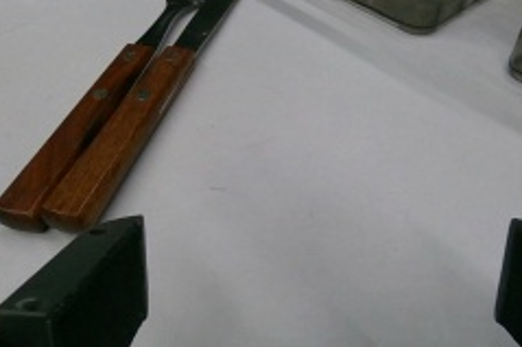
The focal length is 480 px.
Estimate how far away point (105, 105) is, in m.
0.178
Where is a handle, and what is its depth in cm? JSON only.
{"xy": [77, 201], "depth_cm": 14.6}
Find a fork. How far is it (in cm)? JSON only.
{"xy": [16, 210], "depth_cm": 14.7}
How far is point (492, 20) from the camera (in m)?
0.229
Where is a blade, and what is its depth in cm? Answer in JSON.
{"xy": [208, 16], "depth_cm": 22.7}
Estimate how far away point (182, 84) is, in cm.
20.0
